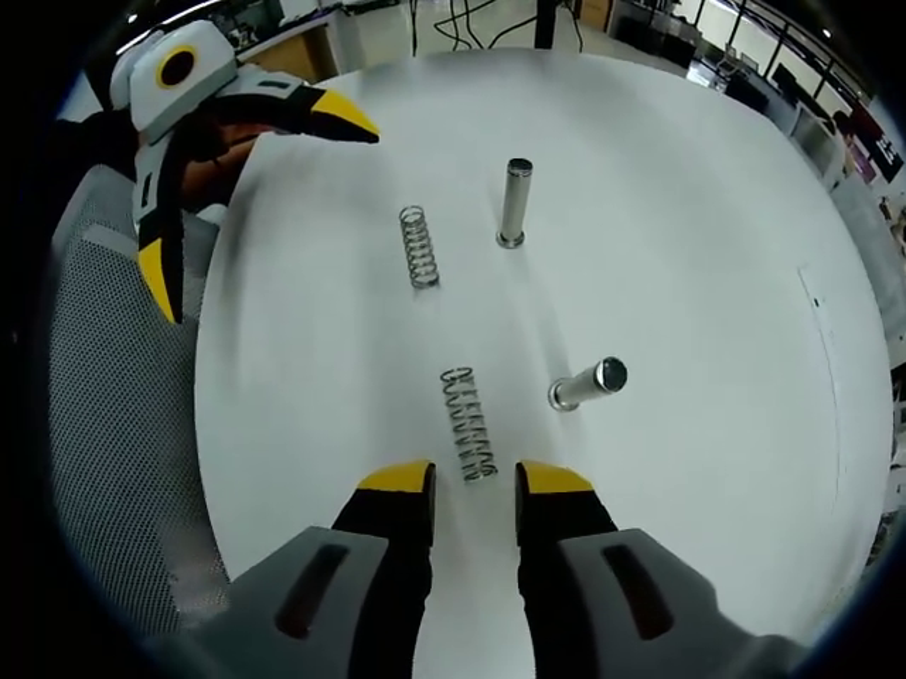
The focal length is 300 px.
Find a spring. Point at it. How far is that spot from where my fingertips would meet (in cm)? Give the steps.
Where the fingertips would meet: at (474, 470), depth ≈ 12.5 cm
Spring: at (460, 392), depth ≈ 14.1 cm
Forward = object depth - fingertip depth = 14.1 - 12.5 = 1.6 cm
Right of the fingertips ≈ -0.6 cm
Down from the fingertips ≈ -3.3 cm
Straight-line distance = √(forward² + right² + down²) = √(1.6² + (-0.6)² + (-3.3)²) = 3.7 cm
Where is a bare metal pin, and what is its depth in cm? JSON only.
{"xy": [605, 378], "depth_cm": 8.5}
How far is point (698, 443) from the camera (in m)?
0.124
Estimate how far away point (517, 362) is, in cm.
14.5
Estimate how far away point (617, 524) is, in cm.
11.5
